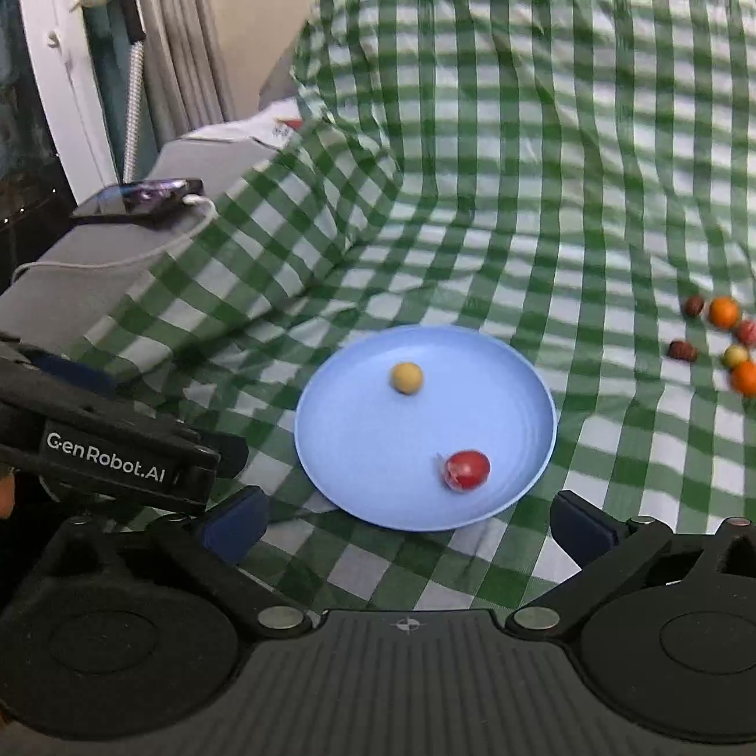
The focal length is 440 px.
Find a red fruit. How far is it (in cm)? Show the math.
Position in the image: (466, 471)
Endpoints: (442, 474), (490, 466)
Size in pixels = √((490 - 442)² + (474 - 466)²) = 49 px
Real size ≈ 3.3 cm
Distance from the camera = focal length × real size / size in pixels = 440 × 3.3 / 49 = 29.6 cm
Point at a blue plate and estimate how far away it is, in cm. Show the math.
Position in the image: (373, 445)
Endpoints: (294, 428), (555, 428)
Size in pixels = 555 - 294 = 261 px
Real size ≈ 19.6 cm
Distance from the camera = focal length × real size / size in pixels = 440 × 19.6 / 261 = 33.0 cm
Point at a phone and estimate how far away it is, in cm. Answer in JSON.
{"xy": [143, 200], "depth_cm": 34.2}
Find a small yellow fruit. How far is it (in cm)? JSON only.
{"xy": [405, 376], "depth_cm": 35.8}
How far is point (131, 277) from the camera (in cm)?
31.2
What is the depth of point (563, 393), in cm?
35.3
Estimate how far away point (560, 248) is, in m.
0.51
